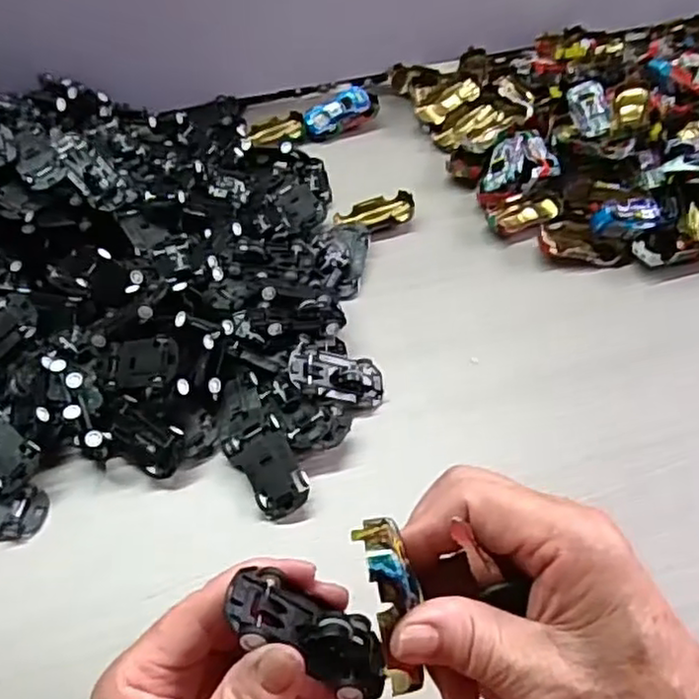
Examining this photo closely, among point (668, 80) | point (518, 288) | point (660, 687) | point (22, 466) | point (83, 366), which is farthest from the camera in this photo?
point (668, 80)

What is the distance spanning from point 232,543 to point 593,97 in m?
0.435

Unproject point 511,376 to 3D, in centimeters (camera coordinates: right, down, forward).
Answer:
(10.6, 1.8, 45.1)

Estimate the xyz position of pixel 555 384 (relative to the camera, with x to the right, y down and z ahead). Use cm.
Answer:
(13.4, 2.3, 44.7)

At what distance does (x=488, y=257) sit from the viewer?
51.9 centimetres

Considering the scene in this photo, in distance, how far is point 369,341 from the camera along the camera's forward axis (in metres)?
0.467

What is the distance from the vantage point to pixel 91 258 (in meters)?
0.454

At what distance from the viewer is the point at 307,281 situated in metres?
0.474

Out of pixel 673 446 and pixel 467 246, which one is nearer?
pixel 673 446

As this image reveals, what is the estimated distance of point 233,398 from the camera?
0.428 m

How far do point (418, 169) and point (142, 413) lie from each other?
0.315m

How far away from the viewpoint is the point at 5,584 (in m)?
0.372

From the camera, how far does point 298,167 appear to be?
0.574 meters

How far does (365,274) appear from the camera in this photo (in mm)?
501

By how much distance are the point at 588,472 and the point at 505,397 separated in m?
0.068

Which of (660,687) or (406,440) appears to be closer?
(660,687)

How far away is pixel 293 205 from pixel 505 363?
206 mm

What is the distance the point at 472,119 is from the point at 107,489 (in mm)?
429

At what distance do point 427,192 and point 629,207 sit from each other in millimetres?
156

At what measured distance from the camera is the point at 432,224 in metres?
0.537

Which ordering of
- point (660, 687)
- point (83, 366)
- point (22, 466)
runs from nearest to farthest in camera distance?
point (660, 687)
point (22, 466)
point (83, 366)

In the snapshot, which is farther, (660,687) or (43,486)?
(43,486)

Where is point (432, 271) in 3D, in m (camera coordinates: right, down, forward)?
(0.061, -0.058, 0.507)
